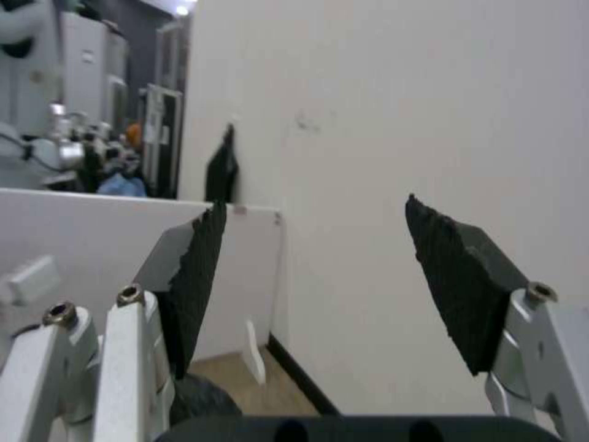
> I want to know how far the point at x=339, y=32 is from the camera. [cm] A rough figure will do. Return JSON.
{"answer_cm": 92}
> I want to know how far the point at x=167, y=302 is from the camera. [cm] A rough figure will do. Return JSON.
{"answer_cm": 8}
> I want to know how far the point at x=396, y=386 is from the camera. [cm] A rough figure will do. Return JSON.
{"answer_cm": 75}
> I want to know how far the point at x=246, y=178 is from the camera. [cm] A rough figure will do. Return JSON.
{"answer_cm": 134}
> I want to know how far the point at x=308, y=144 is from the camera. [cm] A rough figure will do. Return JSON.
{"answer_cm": 102}
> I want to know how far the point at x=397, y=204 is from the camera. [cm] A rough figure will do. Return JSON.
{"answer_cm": 75}
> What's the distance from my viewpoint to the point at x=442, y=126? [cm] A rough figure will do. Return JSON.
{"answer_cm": 66}
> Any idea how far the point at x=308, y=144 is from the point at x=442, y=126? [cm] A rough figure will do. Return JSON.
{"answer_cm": 46}
